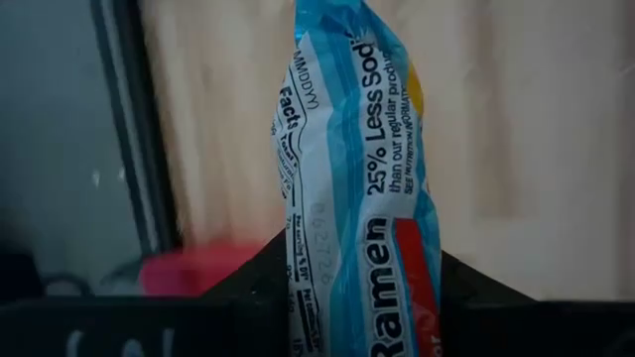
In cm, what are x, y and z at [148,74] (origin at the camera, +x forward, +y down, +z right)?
(32.8, -11.1, -17.6)

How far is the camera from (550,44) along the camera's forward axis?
22.3 cm

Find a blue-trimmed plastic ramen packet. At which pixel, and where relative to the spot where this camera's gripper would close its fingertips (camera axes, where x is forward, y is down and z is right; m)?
(352,178), offset (-0.049, -0.020, -0.004)

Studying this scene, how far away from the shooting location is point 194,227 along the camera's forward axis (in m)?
0.34

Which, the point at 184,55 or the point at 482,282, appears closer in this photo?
the point at 482,282

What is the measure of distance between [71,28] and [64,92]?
0.238ft

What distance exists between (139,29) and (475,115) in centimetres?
32.8

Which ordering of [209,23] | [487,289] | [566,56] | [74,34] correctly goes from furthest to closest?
[74,34]
[209,23]
[566,56]
[487,289]

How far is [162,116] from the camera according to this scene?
333 mm

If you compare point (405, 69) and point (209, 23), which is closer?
point (405, 69)

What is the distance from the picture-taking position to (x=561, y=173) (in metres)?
0.23

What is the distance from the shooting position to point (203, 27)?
304 mm

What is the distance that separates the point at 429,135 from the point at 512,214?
88 millimetres

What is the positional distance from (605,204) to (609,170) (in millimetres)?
25

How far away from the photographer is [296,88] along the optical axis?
0.07m

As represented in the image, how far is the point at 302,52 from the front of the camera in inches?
2.72

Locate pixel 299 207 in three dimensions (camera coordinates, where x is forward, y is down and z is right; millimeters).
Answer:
(63, 5, -4)

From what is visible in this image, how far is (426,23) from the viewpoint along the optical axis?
245 millimetres
